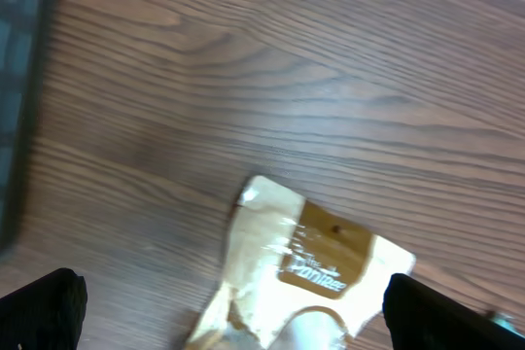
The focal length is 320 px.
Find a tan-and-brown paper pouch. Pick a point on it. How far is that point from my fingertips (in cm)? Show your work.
Where the fingertips would meet: pixel (227, 287), depth: about 9.5 cm
Tan-and-brown paper pouch: pixel (310, 268), depth: about 23.6 cm
Forward = object depth - fingertip depth = 23.6 - 9.5 = 14.1 cm
Right of the fingertips: about 6.1 cm
Down from the fingertips: about 3.6 cm
Distance = sqrt(forward^2 + right^2 + down^2) = sqrt(14.1^2 + 6.1^2 + 3.6^2) = 15.8 cm
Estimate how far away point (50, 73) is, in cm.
24.1
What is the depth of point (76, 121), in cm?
24.7
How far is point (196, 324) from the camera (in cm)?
27.4
